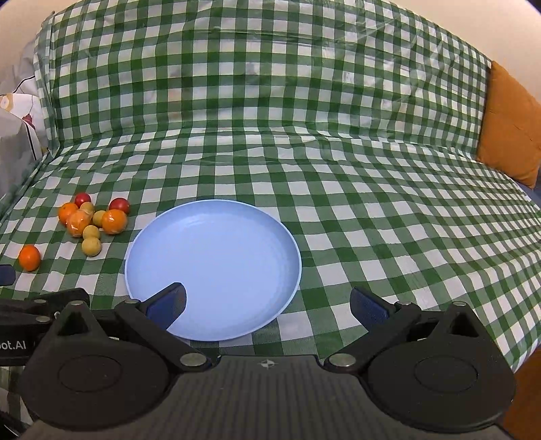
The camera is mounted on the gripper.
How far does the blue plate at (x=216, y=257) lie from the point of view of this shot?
30.2 cm.
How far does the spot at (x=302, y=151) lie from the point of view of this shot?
51.1 cm.
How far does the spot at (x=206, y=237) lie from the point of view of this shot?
32.3 cm.
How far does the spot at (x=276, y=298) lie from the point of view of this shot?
26.5 cm.
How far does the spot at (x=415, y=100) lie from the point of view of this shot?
58.5 cm.
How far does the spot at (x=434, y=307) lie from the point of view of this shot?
26.7 cm.
